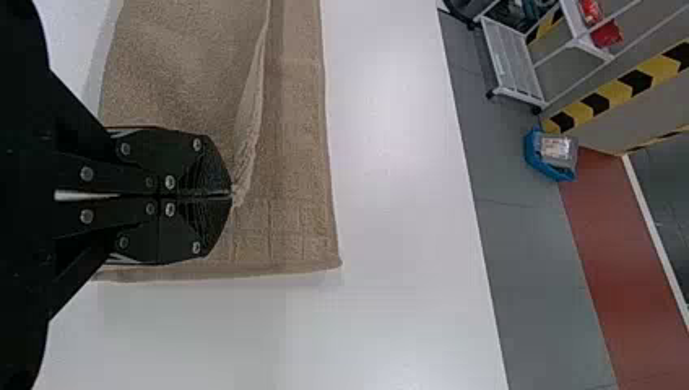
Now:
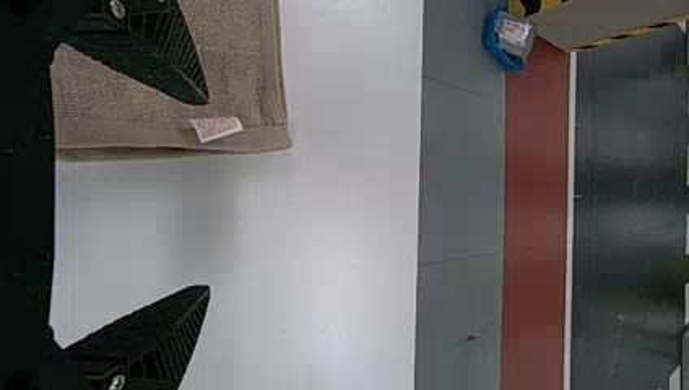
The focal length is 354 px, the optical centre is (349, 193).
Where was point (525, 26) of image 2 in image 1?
[565, 141]
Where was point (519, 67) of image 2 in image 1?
[570, 177]
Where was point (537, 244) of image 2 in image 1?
[659, 372]
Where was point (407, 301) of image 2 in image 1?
out of view
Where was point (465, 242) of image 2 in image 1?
[563, 373]
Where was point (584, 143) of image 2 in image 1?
[673, 243]
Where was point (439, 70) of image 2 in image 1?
[489, 191]
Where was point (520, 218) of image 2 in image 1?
[624, 338]
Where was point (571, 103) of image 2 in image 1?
[640, 203]
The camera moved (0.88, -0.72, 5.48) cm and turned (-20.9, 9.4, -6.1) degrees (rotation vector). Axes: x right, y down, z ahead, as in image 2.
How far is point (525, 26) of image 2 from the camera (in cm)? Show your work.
Same point in image 1: (565, 141)
Lens distortion: small
With the camera's turn undone = (565, 141) rotated by (20.9, -9.4, 6.1) degrees = (522, 29)
Disparity in x = 522 − 525 = -3 px, too small to triangulate
Estimated depth ≈ 179.2 cm
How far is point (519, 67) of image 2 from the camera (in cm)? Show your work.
Same point in image 1: (570, 177)
Lens distortion: small
With the camera's turn undone = (570, 177) rotated by (20.9, -9.4, 6.1) degrees = (515, 68)
Disparity in x = 515 − 519 = -4 px, too small to triangulate
Estimated depth ≈ 188.2 cm
